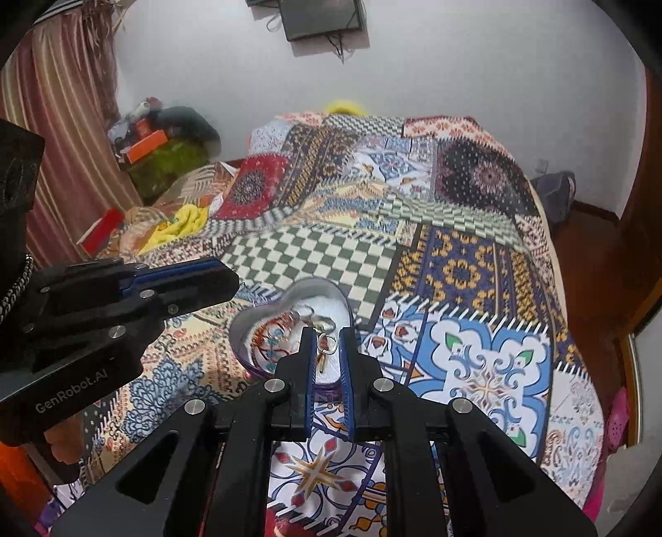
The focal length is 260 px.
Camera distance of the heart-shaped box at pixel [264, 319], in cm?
Roughly 20.5 cm
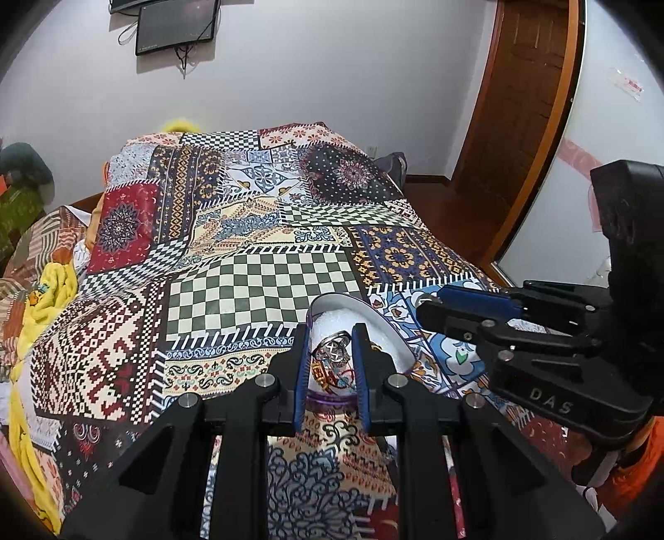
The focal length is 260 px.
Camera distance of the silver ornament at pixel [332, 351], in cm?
Roughly 18.9 cm
